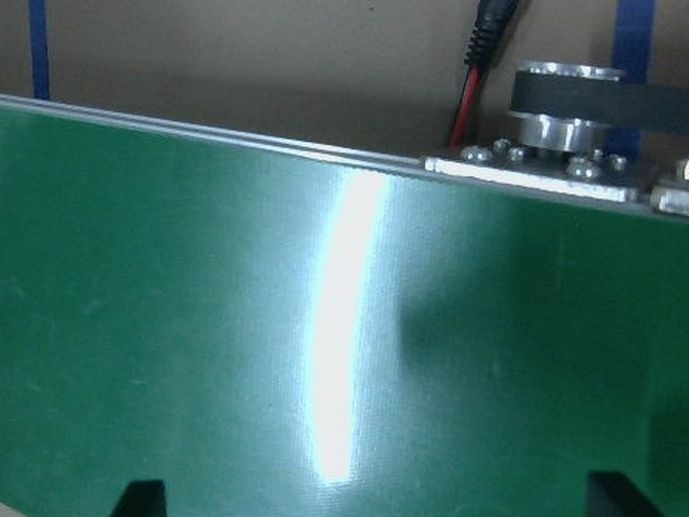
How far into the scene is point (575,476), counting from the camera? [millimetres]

About 162mm.

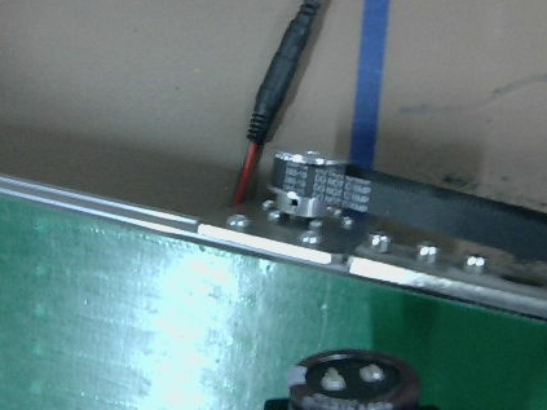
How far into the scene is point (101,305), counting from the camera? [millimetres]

About 207mm.

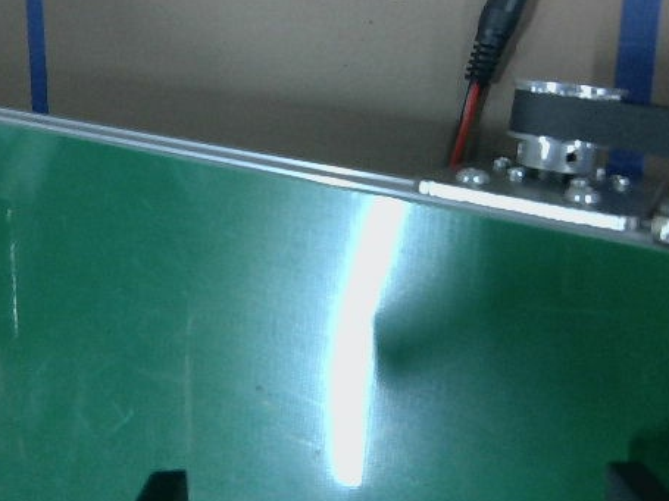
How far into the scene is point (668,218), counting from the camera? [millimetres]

About 130mm.

